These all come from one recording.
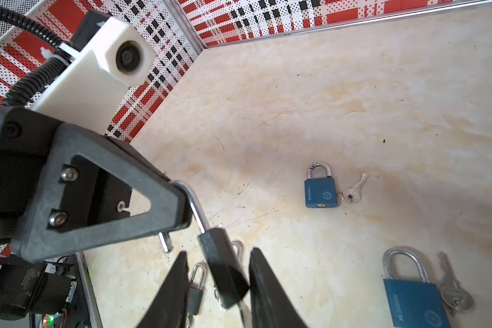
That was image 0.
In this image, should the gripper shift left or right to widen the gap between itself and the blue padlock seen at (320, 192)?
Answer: left
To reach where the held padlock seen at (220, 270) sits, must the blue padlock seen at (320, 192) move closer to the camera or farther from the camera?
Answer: closer
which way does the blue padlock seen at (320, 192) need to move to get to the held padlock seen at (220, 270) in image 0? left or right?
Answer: left
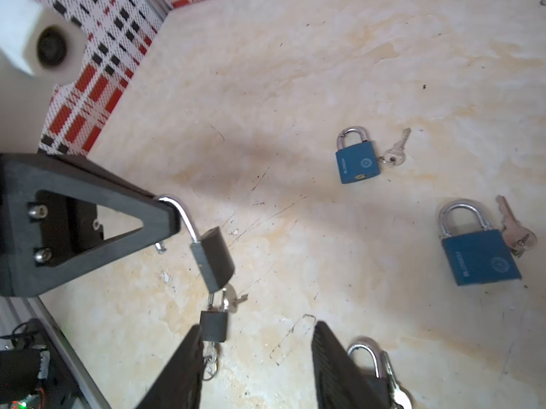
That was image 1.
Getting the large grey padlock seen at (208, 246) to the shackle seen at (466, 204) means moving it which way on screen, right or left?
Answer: right
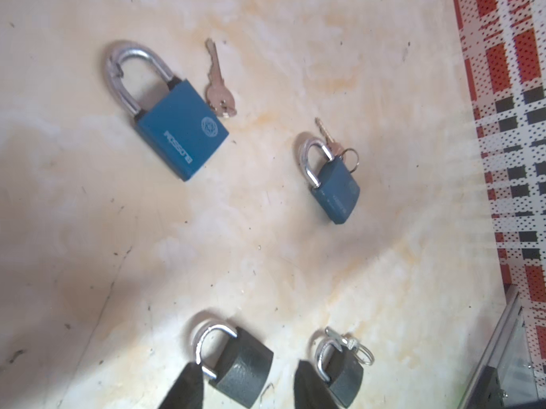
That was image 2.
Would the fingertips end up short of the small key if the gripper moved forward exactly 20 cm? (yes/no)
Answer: no
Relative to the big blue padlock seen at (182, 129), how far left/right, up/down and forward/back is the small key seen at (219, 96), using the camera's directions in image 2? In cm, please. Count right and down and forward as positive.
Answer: (+1.6, -2.8, +2.8)
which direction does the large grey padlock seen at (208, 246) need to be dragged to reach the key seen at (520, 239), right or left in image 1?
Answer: right
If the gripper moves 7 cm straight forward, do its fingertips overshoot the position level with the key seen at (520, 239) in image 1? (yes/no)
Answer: no
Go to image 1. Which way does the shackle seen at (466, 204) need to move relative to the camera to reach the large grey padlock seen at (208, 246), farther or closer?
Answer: closer
